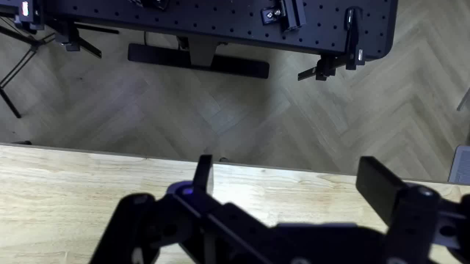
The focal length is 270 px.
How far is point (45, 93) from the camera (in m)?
1.156
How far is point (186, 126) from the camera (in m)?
1.259
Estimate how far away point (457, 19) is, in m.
1.428
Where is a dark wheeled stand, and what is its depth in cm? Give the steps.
Pixel: (245, 65)
Endpoints: (130, 43), (264, 61)
Apparent size = √((264 − 130)² + (61 − 43)²) = 135 px
Actual size ≈ 60.1 cm
Depth = focal length × actual size / apparent size = 270 × 60.1 / 135 = 120.2 cm
